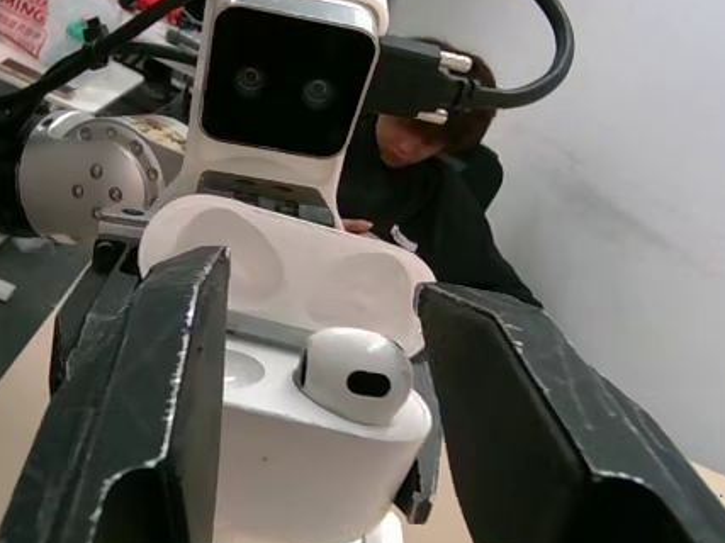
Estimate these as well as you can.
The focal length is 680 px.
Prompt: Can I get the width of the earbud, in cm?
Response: 1.8

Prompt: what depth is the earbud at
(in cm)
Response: 11.0

